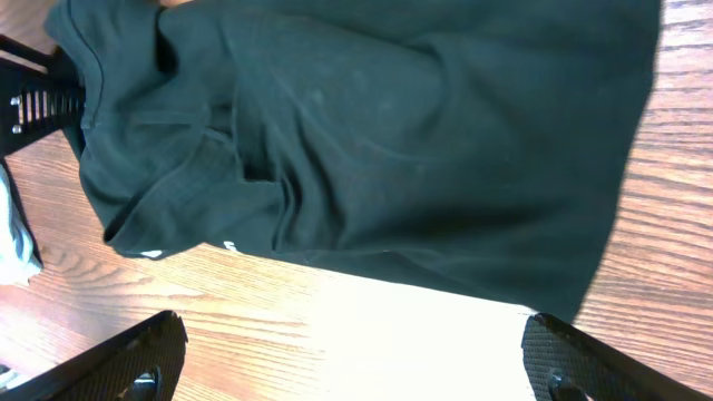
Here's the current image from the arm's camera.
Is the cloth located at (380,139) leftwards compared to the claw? no
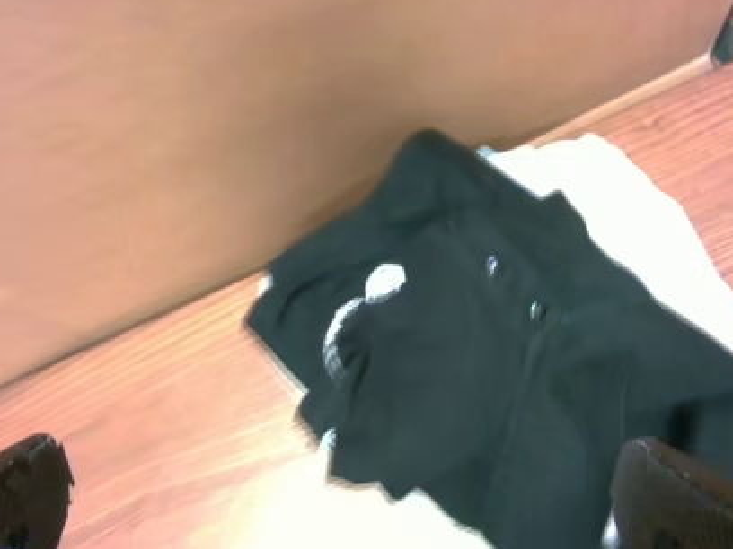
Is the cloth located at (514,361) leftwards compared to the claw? no
